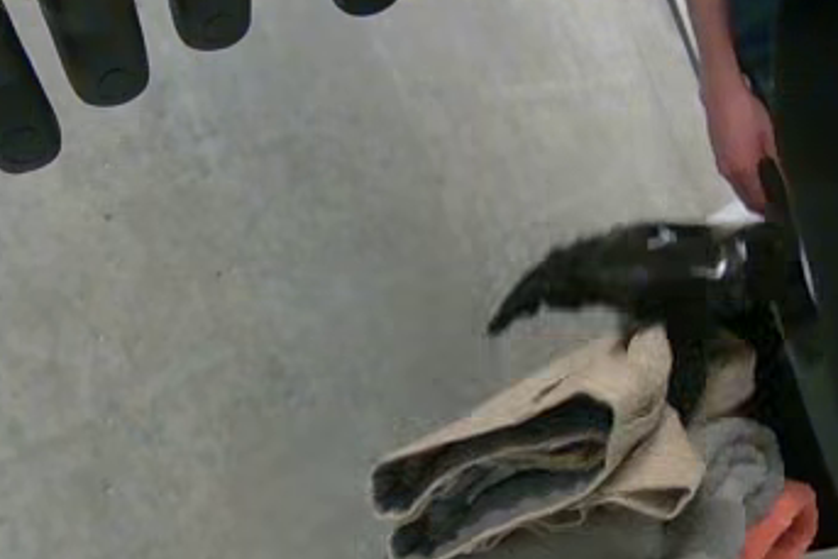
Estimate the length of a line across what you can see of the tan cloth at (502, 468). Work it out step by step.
Actual span ≈ 17.8 cm
Edges: (396, 529), (667, 374)
Span in the image = √((667 - 396)² + (529 - 374)²) = 312 px
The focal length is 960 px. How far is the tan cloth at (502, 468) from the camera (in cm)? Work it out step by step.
Distance = focal length × actual span / span in the image = 960 × 17.8 / 312 = 54.8 cm
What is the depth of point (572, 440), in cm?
51.4
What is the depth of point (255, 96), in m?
1.081
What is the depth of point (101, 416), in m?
0.809
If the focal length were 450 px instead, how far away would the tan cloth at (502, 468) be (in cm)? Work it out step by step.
Distance = focal length × actual span / span in the image = 450 × 17.8 / 312 = 25.7 cm
